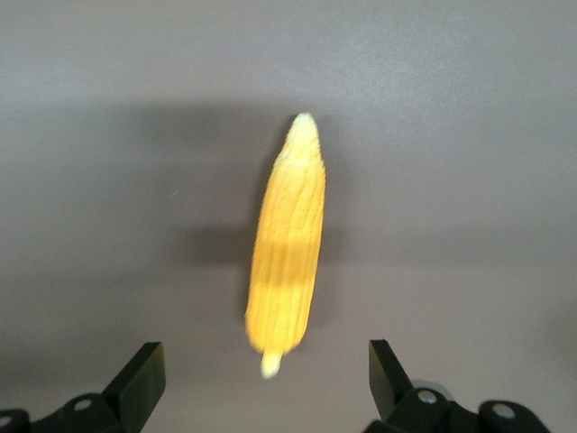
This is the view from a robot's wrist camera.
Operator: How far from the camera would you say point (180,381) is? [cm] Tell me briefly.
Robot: 33.1 cm from the camera.
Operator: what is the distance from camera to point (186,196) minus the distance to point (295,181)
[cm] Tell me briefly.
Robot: Point (186,196) sits 4.9 cm further back.
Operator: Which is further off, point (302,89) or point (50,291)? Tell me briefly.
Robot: Farther: point (50,291)
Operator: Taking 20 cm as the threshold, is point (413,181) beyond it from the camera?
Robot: yes
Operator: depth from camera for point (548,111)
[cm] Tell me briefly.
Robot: Maybe 25.2 cm.
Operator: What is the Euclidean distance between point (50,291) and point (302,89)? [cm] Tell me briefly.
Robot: Close to 27.6 cm.
